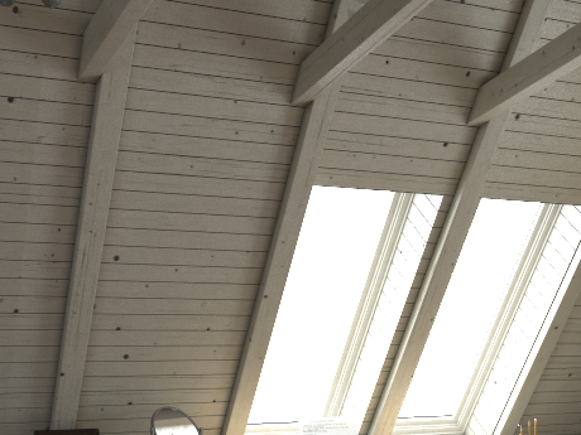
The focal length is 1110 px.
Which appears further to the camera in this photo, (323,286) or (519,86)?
(323,286)

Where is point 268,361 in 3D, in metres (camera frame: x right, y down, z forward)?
(-0.09, 0.53, 4.19)

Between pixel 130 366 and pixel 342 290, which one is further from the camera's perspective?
pixel 342 290

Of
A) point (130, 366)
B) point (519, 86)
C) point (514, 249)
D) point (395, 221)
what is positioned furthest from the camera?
point (514, 249)

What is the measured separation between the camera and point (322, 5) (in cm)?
323

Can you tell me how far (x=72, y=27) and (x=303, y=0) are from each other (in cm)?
61

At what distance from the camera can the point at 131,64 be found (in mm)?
3136

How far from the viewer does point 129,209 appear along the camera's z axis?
3.36 m

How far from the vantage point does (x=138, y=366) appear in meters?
3.67

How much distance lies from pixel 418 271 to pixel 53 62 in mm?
1414

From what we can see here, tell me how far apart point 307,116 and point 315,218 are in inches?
24.8

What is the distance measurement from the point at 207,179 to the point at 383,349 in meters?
1.04

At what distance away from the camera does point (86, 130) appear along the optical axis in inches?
126

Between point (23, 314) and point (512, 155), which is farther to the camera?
point (512, 155)

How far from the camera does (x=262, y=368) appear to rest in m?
3.79

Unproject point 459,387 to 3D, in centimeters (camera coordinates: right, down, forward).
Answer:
(70, 70, 462)

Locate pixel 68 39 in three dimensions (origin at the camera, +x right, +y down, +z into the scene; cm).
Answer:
(-55, -43, 305)

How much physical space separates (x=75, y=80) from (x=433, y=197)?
4.10ft

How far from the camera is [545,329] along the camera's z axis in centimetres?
419

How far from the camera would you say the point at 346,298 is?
4.15 metres

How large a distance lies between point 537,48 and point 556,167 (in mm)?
459

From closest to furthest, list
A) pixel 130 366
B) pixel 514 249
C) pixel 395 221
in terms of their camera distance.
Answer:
1. pixel 130 366
2. pixel 395 221
3. pixel 514 249

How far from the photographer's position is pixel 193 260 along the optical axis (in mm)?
3522
